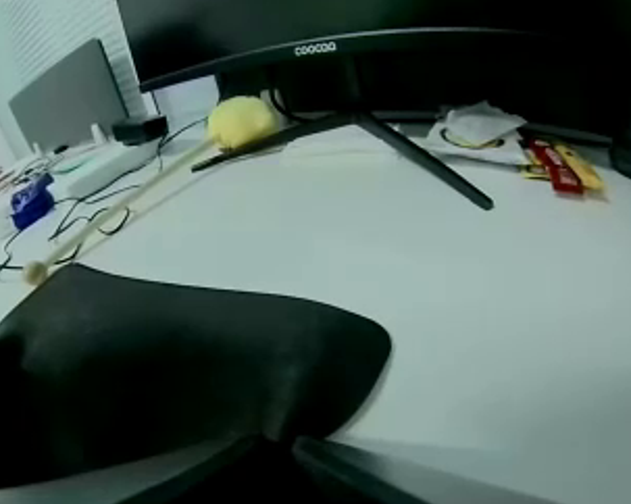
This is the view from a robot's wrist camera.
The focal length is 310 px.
Taking depth into account, the point at x=544, y=502 and the point at x=407, y=194 are twenty-two centimetres apart.
Of the point at x=355, y=92 and the point at x=519, y=488, the camera is farther from the point at x=355, y=92.
The point at x=413, y=265 has a depth from the camera of eighteen centimetres.
In the real scene, the point at x=355, y=92 and the point at x=413, y=265 are separated by twenty-six centimetres, point to point.
The point at x=407, y=194 sits twenty-five centimetres from the camera.
The distance from the camera to the point at x=544, y=502 is nine centimetres.
In camera coordinates, the point at x=498, y=240 has a depth of nineteen centimetres.
